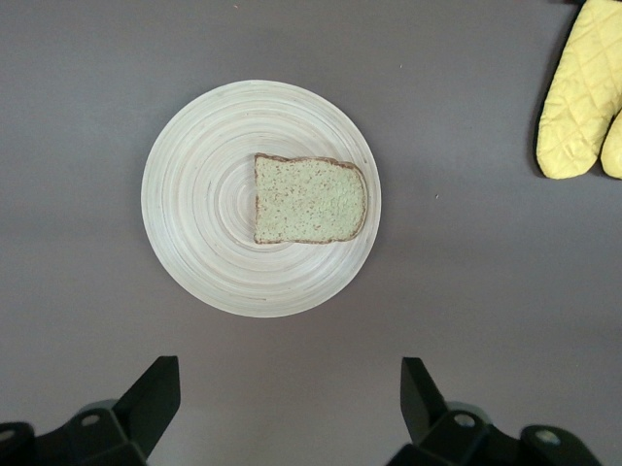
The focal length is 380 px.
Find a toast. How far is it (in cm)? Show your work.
Pixel: (311, 199)
Edges: (256, 199), (368, 200)
Span in pixels = √((368 − 256)² + (200 − 199)²) = 112 px
True span ≈ 14.3 cm
Distance = focal length × true span / span in pixels = 380 × 14.3 / 112 = 48.5 cm
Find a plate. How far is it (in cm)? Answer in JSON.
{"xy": [193, 193], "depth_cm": 48.6}
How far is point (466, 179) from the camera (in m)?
0.53
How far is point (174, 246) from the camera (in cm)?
49.4
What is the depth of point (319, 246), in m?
0.51
